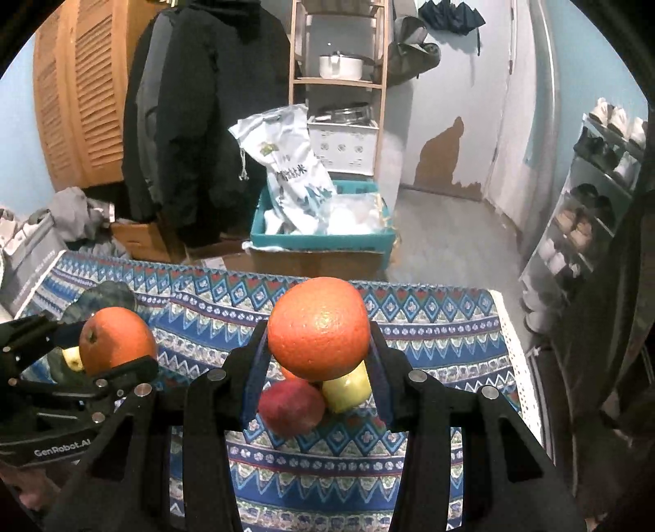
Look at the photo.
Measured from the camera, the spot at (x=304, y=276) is 66.0 cm away.
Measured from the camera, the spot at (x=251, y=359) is 8.4 cm away.
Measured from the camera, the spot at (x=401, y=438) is 25.3 cm away.
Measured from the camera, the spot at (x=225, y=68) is 48.3 cm away.
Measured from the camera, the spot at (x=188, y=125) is 50.4 cm away.
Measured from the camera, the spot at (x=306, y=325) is 9.1 cm away.
